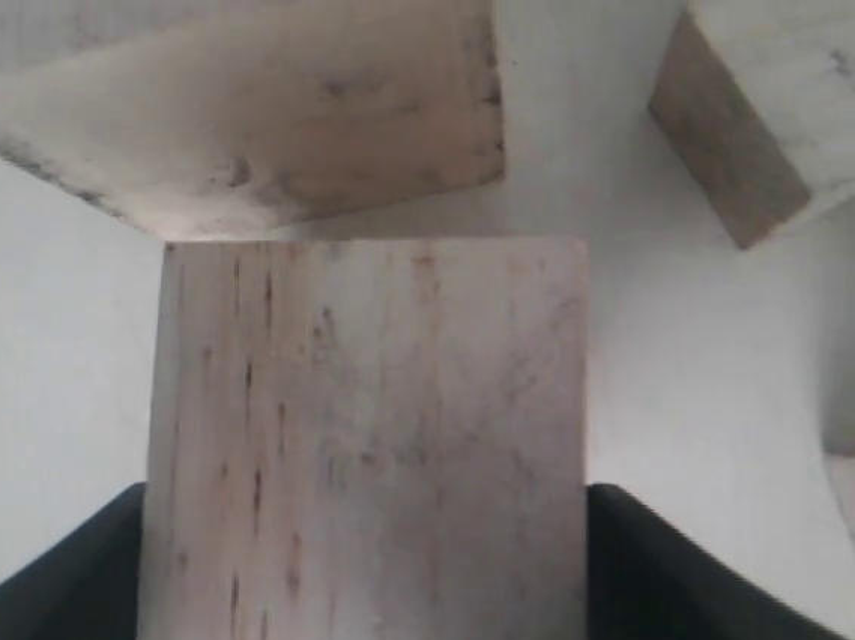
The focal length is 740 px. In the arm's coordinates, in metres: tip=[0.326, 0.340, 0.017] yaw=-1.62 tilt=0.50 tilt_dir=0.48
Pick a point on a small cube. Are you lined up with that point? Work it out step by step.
Small cube: pixel (765, 107)
Where the gripper would land: (381, 537)
Offset right in the image ≈ 0.058 m
Offset up in the image ≈ 0.067 m
Image right, in the arm's axes = (cos(yaw), sin(yaw)) = (cos(-1.62), sin(-1.62)) = (-0.049, -0.999)
Image up, in the arm's axes = (-sin(yaw), cos(yaw)) = (0.999, -0.049)
Move = offset right × image right + offset up × image up = 0.058 × (-0.049, -0.999) + 0.067 × (0.999, -0.049) = (0.064, -0.061) m
Goal = tip + move = (0.326, 0.340) + (0.064, -0.061) = (0.390, 0.279) m
Length of the move = √(0.064² + (-0.061)²) = 0.088 m
Lined up (within 0.02 m)? 0.088 ≥ 0.02, so no
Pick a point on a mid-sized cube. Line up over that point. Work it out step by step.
Mid-sized cube: pixel (367, 466)
Where the gripper would land: (381, 537)
Offset right in the image ≈ 0.004 m
Offset up in the image ≈ 0.014 m
Image right, in the arm's axes = (cos(yaw), sin(yaw)) = (cos(-1.62), sin(-1.62)) = (-0.049, -0.999)
Image up, in the arm's axes = (-sin(yaw), cos(yaw)) = (0.999, -0.049)
Move = offset right × image right + offset up × image up = 0.004 × (-0.049, -0.999) + 0.014 × (0.999, -0.049) = (0.014, -0.005) m
Goal = tip + move = (0.326, 0.340) + (0.014, -0.005) = (0.340, 0.335) m
Length of the move = √(0.014² + (-0.005)²) = 0.015 m
Lined up before the move (within 0.02 m)? 0.015 < 0.02, so yes
